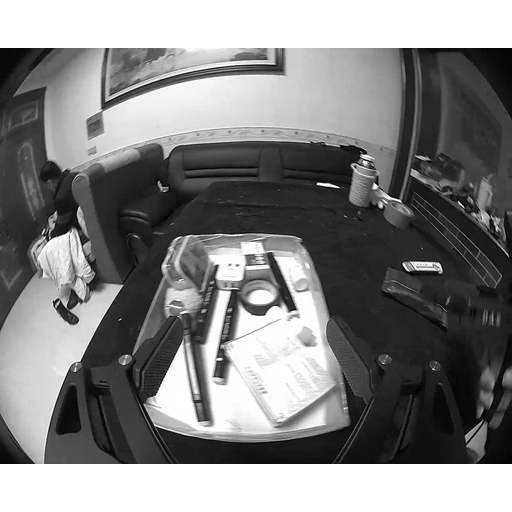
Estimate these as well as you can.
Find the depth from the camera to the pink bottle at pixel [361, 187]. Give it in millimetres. Approx. 561 mm.
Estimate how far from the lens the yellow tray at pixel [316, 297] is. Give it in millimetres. Approx. 270 mm.
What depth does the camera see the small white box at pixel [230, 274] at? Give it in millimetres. Approx. 301 mm.
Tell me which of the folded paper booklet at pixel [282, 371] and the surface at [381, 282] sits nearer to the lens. The folded paper booklet at pixel [282, 371].
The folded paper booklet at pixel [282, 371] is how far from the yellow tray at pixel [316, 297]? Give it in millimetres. Approx. 131 mm.
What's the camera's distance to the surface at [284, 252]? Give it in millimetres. Approx. 371 mm.
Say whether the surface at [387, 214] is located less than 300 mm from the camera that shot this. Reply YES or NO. NO.
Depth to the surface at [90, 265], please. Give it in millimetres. Approx. 1140 mm.
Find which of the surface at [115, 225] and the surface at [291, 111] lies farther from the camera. The surface at [291, 111].
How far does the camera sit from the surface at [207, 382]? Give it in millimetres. Approx. 192 mm.
